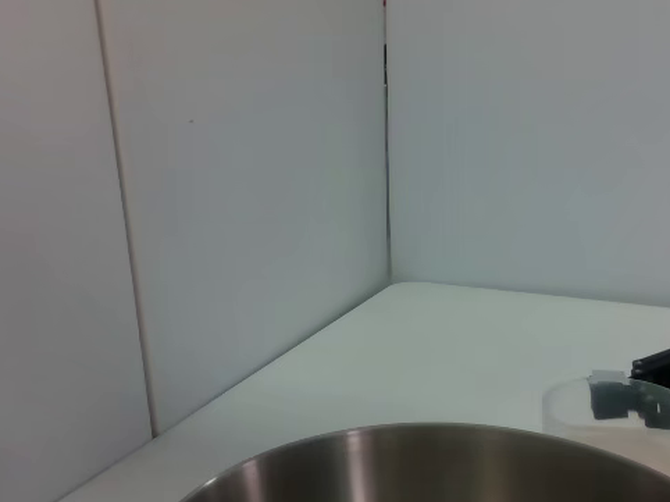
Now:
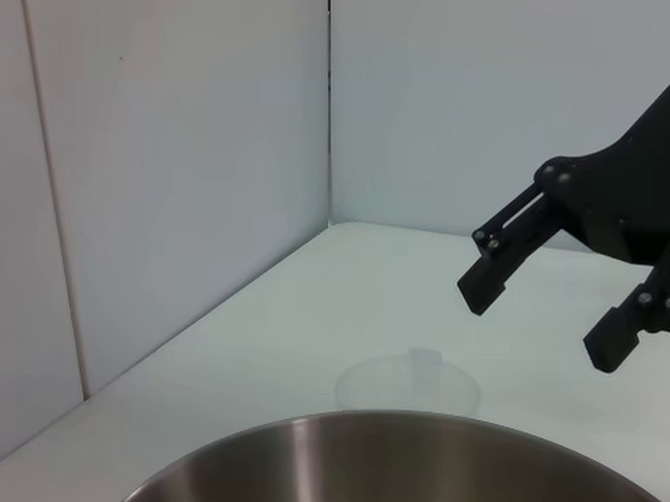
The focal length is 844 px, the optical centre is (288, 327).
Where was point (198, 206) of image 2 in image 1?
[263, 260]
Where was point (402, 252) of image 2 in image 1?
[460, 307]
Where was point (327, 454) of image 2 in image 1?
[380, 466]
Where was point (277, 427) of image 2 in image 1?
[332, 438]
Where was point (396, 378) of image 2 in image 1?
[453, 417]
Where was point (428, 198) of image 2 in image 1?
[485, 256]
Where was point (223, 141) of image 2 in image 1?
[286, 200]
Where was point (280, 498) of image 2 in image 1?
out of view
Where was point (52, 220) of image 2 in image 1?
[130, 266]
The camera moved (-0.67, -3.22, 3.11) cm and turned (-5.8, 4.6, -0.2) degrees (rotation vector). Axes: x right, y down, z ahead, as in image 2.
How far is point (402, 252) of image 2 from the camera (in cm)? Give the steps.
In image 1: (460, 307)
Lens distortion: small
Corrected for the turn = (460, 307) rotated by (5.8, -4.6, 0.2) degrees = (392, 222)
Parallax in y = 222 - 252 = -30 px
Pixels from centre = 222 - 327 = -105 px
Depth = (focal length · move down - pixels from centre · move ahead) / parallax = (844 · (-3.22) - (-105) · 3.11) / (-30) = (-2717.68 - (-326.55)) / (-30) = -2391.13 / (-30) = 79.7 cm
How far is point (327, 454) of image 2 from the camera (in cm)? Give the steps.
In image 1: (380, 466)
Lens distortion: small
Corrected for the turn = (380, 466) rotated by (5.8, -4.6, 0.2) degrees = (311, 379)
Parallax in y = 379 - 454 = -75 px
Pixels from centre = 379 - 327 = 52 px
Depth = (focal length · move down - pixels from centre · move ahead) / parallax = (844 · (-3.22) - 52 · 3.11) / (-75) = (-2717.68 - 161.72) / (-75) = -2879.4 / (-75) = 38.4 cm
